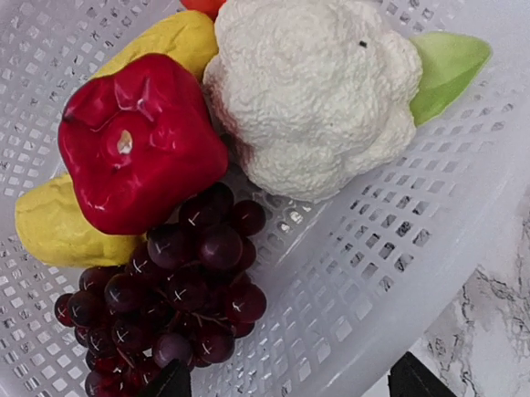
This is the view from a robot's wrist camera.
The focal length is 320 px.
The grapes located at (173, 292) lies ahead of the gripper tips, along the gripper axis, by 43 millimetres.
